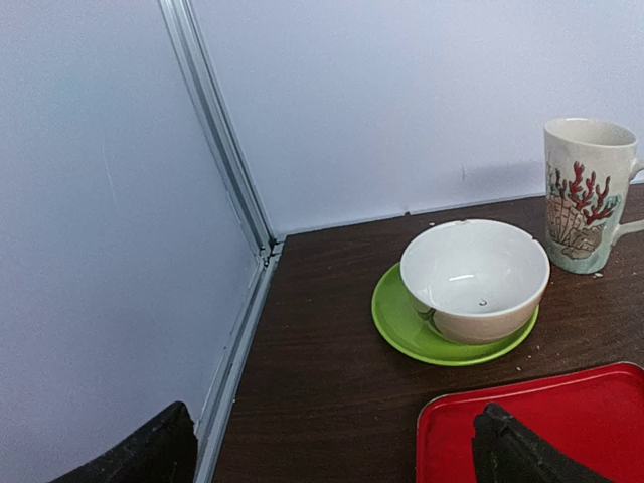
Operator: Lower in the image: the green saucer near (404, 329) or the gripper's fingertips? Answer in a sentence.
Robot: In the image, the gripper's fingertips appear lower than the green saucer near (404, 329).
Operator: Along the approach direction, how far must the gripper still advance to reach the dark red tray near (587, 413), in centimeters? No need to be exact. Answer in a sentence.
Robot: The gripper's remaining advance to be level with the dark red tray near (587, 413) is 5 centimeters.
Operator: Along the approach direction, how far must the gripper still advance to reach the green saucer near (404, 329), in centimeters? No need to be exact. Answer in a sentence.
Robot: The gripper's remaining advance to be level with the green saucer near (404, 329) is 17 centimeters.
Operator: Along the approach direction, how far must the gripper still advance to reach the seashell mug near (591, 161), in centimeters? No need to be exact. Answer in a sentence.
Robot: The gripper's remaining advance to be level with the seashell mug near (591, 161) is 16 centimeters.
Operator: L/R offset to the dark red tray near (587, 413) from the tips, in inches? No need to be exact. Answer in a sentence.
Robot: The lateral offset of the dark red tray near (587, 413) from the gripper fingertips is 7 inches to the right.
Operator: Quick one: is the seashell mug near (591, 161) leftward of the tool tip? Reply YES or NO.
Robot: NO
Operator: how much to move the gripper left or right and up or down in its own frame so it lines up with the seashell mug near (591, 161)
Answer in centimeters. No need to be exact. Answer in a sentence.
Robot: To center the seashell mug near (591, 161) on the tool axis, the gripper moves 21 centimeters to the right and 7 centimeters up.
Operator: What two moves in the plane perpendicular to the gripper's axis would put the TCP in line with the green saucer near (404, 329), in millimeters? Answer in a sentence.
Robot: Aligning the claw with the green saucer near (404, 329) in the end effector's frame takes 60 millimeters to the right and 90 millimeters down.
